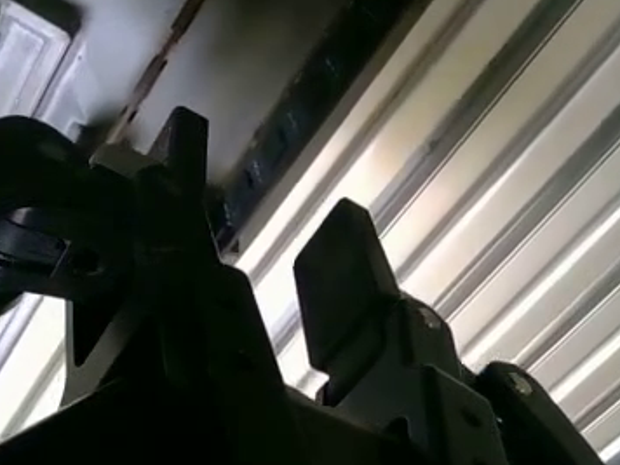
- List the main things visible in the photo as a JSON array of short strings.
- ["black gripper parts", "pale ridged surface", "grey panel", "dark strip"]
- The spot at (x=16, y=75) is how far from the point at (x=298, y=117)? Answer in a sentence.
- They're about 7.1 cm apart.
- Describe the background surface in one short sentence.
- The background is mostly a pale, shiny surface with parallel ridges, next to a smoother grey area.
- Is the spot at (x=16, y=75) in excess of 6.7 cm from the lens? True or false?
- true
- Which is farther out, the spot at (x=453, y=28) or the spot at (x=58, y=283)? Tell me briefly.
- Looks like the spot at (x=453, y=28).
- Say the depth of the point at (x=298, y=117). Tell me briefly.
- Somewhere near 17.2 cm.
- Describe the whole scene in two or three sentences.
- Black, angular gripper parts appear in the foreground, mostly in shadow. Behind them, a pale ridged surface runs diagonally across the right side and catches bright light. A smoother grey area and a dark strip are visible toward the top left.
